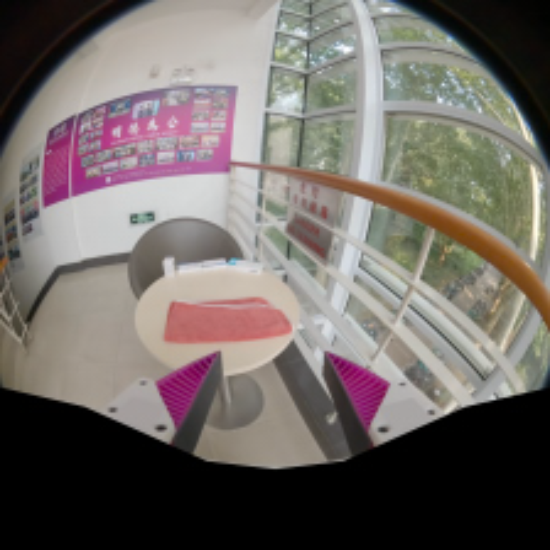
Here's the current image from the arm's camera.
[INFO] more distant: the surface at x=160, y=209 or the round table at x=178, y=347: The surface at x=160, y=209.
[INFO] the surface at x=435, y=330 depth from viewpoint: 1.22 m.
[INFO] the surface at x=317, y=155 range from camera: 2.36 m.
[INFO] the surface at x=182, y=109 range from camera: 1.72 m.
[INFO] shallower of the surface at x=398, y=239 and the surface at x=330, y=158: The surface at x=398, y=239.
[INFO] the round table at x=178, y=347 to the surface at x=160, y=209 dist: 2.32 m.
